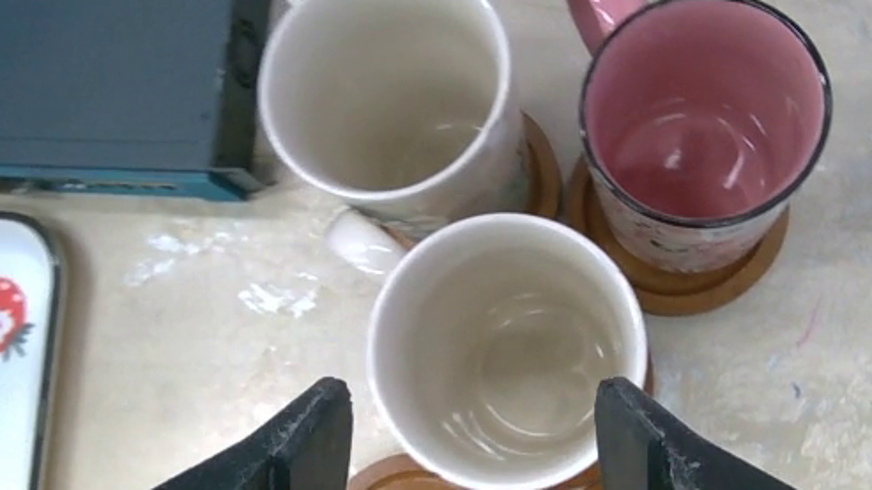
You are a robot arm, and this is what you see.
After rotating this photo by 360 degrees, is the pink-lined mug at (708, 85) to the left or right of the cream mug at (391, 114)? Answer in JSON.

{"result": "right"}

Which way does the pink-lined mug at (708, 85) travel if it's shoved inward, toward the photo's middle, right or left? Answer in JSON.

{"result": "left"}

